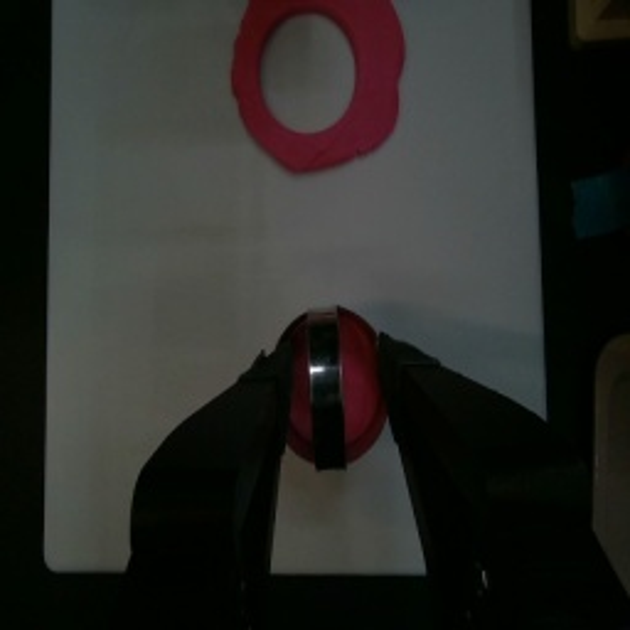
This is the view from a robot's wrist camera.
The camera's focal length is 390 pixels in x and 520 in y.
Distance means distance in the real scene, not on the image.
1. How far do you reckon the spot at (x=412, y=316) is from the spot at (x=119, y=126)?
roughly 18.3 cm
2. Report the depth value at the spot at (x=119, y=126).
Approximately 21.9 cm.
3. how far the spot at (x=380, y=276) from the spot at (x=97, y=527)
approx 18.5 cm
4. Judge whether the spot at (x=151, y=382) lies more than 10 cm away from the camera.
yes
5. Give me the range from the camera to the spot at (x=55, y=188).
Looks like 22.0 cm.
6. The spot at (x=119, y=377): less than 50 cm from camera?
yes
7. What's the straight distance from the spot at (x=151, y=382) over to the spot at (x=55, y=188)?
Around 10.2 cm, point to point.
